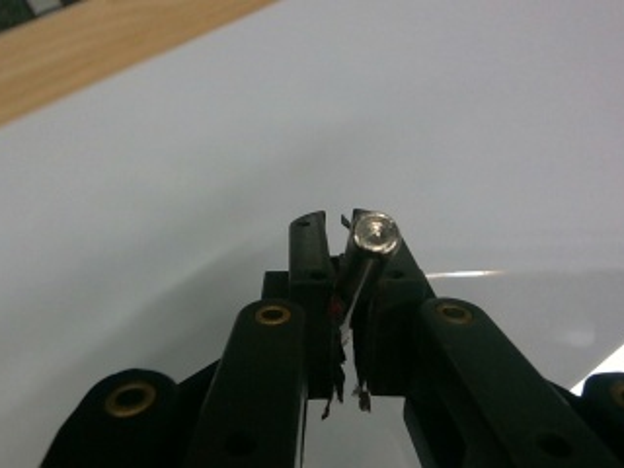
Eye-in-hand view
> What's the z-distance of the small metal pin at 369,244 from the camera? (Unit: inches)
Approximately 2.9 inches
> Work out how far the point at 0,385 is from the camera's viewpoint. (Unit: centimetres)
Approximately 13.2 centimetres
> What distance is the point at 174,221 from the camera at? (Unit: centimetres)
Approximately 16.0 centimetres
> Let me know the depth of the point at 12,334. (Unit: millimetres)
Approximately 139 millimetres
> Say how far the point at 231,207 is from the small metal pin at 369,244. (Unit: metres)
Approximately 0.101 metres
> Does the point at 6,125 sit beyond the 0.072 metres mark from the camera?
Yep
